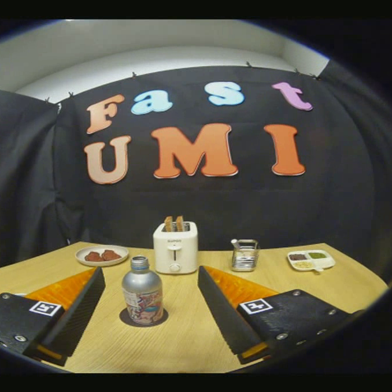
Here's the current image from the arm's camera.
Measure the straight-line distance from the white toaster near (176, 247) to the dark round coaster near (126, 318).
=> 28.0 centimeters
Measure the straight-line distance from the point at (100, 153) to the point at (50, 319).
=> 105.0 centimeters
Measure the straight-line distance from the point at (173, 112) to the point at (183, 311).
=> 92.3 centimeters
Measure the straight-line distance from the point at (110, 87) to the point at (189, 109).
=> 54.5 centimeters
